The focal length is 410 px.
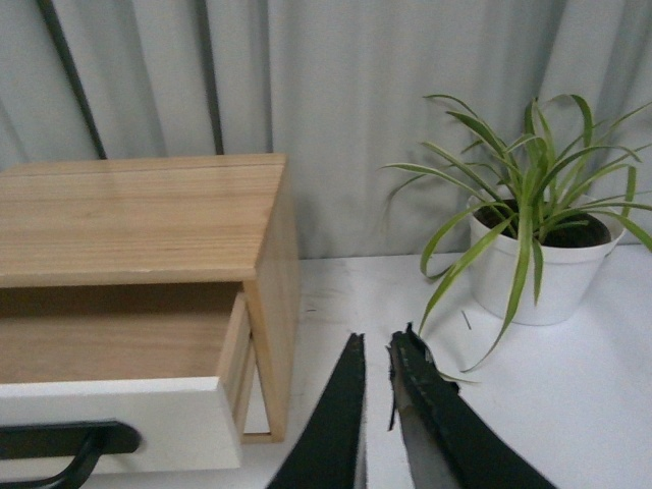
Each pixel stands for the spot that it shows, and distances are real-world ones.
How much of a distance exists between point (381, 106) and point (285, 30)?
0.507 feet

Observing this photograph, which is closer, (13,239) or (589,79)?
(13,239)

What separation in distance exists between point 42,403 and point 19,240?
0.181 meters

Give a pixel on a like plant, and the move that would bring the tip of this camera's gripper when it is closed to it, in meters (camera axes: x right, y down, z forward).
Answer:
(520, 187), offset (0.231, -0.098, 0.398)

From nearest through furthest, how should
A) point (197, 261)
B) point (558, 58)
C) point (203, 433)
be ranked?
point (203, 433), point (197, 261), point (558, 58)

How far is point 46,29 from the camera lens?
0.474m

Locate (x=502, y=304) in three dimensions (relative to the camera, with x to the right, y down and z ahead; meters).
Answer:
(0.232, 0.072, 0.532)

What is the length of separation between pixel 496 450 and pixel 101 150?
64.0 centimetres

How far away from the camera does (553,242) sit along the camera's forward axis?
0.521 metres

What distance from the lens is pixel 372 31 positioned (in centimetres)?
49.0

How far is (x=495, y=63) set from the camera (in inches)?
20.29

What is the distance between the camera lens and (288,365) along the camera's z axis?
453 mm

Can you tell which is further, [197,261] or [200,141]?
[200,141]

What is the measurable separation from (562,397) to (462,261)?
183 millimetres

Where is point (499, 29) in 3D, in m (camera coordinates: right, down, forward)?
(0.212, -0.270, 0.492)

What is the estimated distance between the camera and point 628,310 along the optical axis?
0.554 meters

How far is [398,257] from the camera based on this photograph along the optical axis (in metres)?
0.697

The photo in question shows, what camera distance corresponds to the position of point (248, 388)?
29.8 cm
